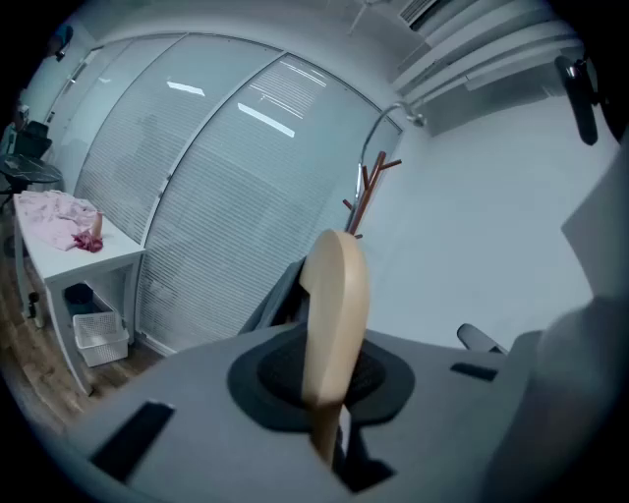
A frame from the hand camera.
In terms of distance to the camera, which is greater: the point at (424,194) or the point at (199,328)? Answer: the point at (424,194)
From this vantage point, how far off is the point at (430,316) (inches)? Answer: around 20.3 in
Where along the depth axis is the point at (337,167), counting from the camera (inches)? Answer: around 28.2 in
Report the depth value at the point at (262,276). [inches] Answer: around 27.9 in
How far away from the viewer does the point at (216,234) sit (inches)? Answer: around 23.3 in
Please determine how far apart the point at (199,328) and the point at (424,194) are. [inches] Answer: around 62.4 in
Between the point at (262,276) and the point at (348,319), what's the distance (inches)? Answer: around 27.7 in
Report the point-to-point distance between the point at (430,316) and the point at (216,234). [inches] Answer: around 39.8 in
